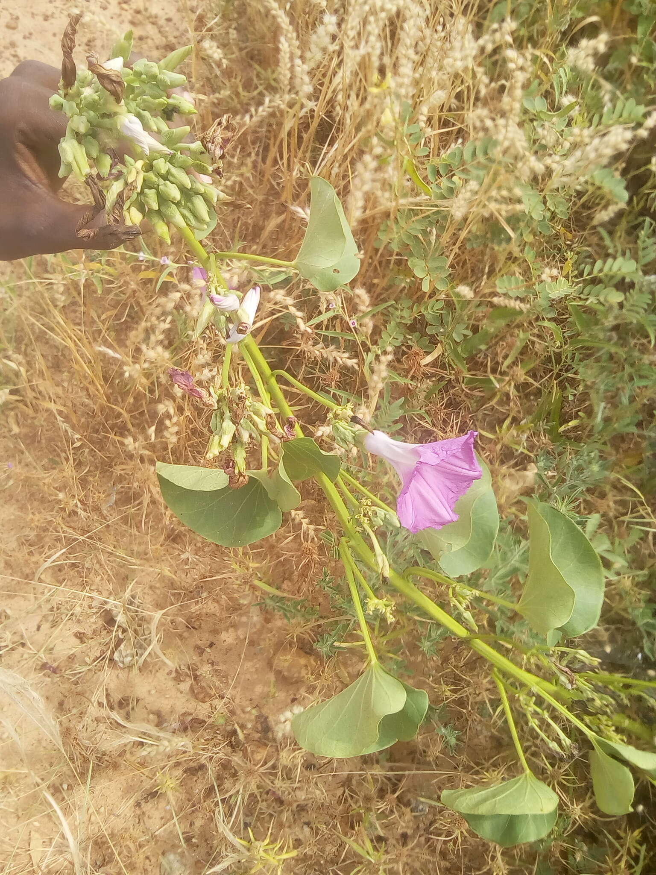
**Question:** Estimate depth: the point at (470, 313).
**Answer:** 61.3 centimetres

**Question:** How far is the purple funnel-shaped flower seen at (429, 476) to the green plant stem seen at (366, 550)?
**Answer:** 5.7 centimetres

**Question:** Measure the straight-line distance from the point at (610, 494) to the white flower tube seen at (245, 316).
**Answer:** 36.7 centimetres

**Question:** The green plant stem seen at (366, 550) is how far from the camera?
**Answer:** 43.6 centimetres

**Question:** How far is the white flower tube seen at (245, 316) from where the picture was taken?
**Answer:** 39.2 centimetres

**Question:** If I'm looking through this camera, how far away is the purple funnel-shaped flower seen at (429, 476)?
**Answer:** 41.7 centimetres

**Question:** Say how far the point at (470, 313) is from the point at (196, 709).
**Answer:** 38.1 centimetres

